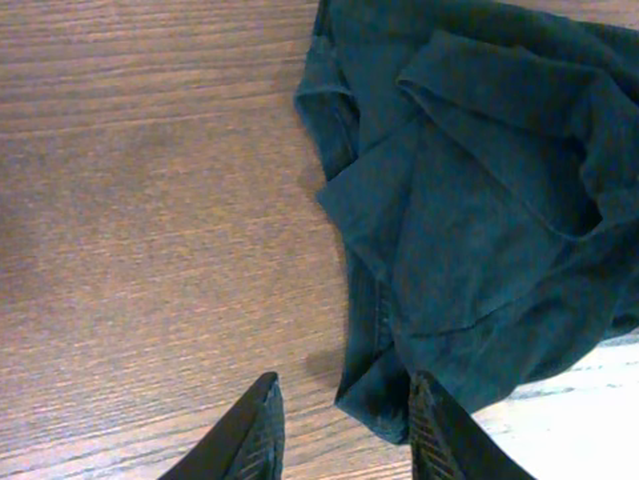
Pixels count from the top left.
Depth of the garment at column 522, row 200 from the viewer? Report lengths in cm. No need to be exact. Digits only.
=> 20
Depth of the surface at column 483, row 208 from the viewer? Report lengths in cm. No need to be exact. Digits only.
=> 20
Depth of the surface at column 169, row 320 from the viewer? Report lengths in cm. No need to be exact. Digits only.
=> 20
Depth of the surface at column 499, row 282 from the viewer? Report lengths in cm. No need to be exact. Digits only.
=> 19
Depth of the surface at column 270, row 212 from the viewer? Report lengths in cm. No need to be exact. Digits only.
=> 21
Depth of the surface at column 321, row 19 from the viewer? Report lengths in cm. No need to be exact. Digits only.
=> 21
